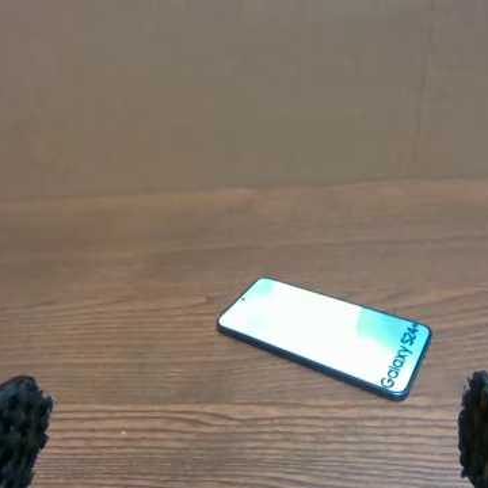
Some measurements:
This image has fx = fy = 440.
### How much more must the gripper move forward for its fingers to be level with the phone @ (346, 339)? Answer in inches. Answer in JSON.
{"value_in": 7.8}

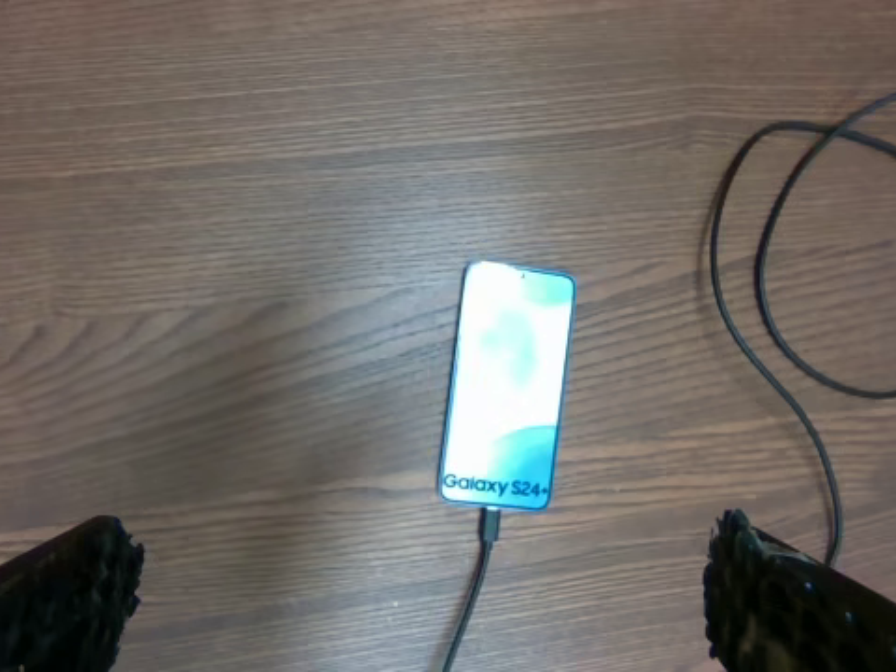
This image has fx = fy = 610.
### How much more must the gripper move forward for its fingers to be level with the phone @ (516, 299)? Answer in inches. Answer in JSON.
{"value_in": 11.8}

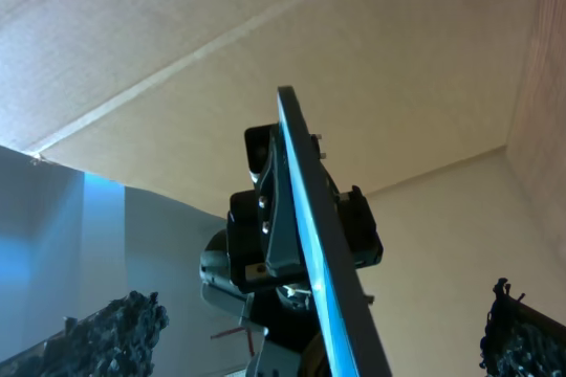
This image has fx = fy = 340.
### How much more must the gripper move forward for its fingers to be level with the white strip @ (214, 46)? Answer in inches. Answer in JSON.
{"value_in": 15.0}

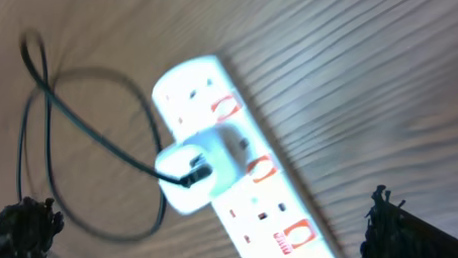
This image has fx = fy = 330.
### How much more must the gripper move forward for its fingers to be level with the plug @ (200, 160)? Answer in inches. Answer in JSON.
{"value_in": 4.6}

